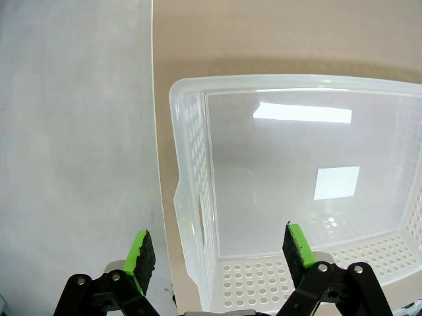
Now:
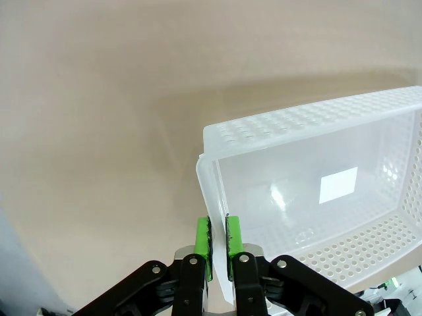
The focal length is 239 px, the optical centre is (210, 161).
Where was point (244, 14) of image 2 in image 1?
out of view
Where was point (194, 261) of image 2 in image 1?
on the gripper
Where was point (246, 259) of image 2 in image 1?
on the gripper
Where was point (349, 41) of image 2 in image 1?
out of view
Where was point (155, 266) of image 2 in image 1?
on the gripper
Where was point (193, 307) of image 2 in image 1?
on the gripper
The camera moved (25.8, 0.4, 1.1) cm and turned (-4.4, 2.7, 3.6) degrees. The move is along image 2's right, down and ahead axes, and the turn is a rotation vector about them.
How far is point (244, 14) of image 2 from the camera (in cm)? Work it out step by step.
In image 1: out of view, so can't triangulate
Estimated depth ≈ 17.2 cm
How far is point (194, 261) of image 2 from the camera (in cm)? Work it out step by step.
In image 1: it moves with the camera, so can't triangulate
Estimated depth ≈ 10.2 cm
